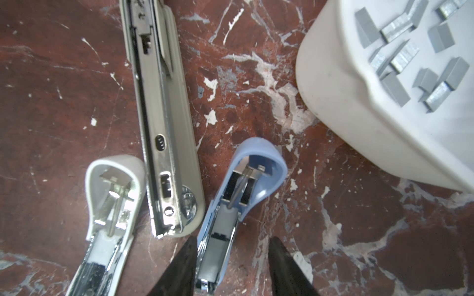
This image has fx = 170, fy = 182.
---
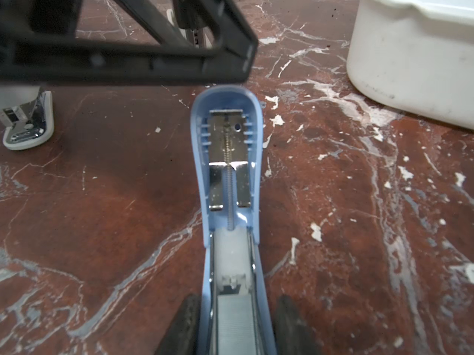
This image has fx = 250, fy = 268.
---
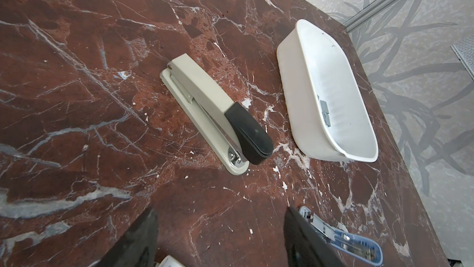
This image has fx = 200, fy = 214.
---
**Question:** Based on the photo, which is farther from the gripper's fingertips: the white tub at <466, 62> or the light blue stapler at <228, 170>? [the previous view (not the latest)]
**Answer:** the white tub

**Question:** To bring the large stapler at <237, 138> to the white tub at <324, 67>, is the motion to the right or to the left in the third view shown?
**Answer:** right

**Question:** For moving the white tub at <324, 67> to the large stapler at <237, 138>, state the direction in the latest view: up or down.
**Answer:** down

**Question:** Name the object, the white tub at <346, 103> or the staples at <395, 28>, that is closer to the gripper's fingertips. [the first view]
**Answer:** the white tub

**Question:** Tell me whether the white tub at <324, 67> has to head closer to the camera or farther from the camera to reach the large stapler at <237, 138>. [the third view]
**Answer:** closer

